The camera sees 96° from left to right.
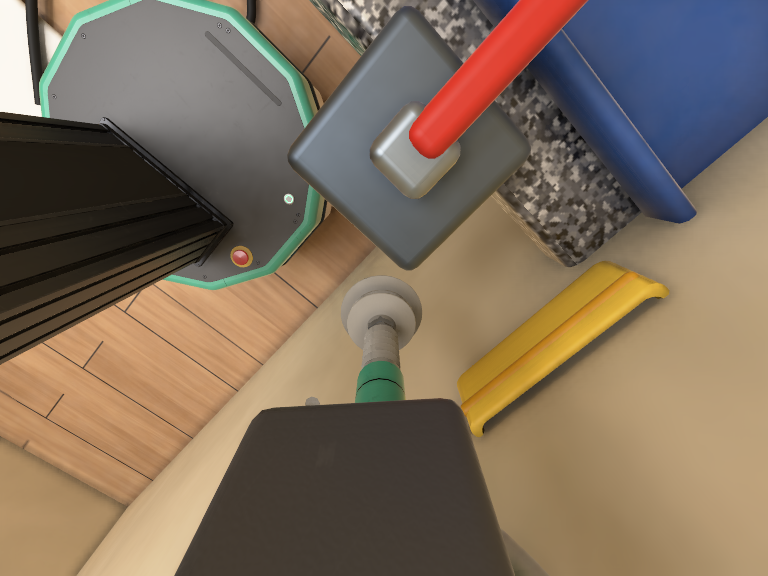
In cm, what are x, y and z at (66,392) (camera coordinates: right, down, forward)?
(-107.7, 35.4, 116.9)

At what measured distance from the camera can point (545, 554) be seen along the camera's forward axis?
12.6 centimetres

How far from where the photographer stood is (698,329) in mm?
139

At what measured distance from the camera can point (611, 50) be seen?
0.178 meters

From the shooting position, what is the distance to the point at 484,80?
0.371 feet

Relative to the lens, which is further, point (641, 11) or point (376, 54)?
point (641, 11)

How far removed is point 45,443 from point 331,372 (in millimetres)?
1447

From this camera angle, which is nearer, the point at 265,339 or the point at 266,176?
the point at 266,176

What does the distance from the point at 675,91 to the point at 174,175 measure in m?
0.764

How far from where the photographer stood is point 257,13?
2.624 feet

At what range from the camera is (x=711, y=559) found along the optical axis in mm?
95

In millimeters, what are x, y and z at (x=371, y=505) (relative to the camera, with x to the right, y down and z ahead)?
(-1, 23, 36)

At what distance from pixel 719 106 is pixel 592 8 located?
0.292 ft

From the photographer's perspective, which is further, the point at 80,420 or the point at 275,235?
the point at 80,420

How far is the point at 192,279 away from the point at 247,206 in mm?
214

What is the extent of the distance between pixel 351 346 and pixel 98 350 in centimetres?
107.4

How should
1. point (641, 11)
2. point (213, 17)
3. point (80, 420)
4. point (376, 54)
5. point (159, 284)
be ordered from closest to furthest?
point (376, 54) → point (641, 11) → point (213, 17) → point (159, 284) → point (80, 420)

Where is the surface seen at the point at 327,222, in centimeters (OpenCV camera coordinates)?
(-15.8, -18.3, 96.5)

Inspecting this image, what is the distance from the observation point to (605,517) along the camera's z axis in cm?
12.0

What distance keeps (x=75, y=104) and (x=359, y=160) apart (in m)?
0.792

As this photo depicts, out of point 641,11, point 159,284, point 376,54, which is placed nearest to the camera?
point 376,54

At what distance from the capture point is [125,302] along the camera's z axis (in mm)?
1053

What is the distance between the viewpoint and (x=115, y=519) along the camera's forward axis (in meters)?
1.299
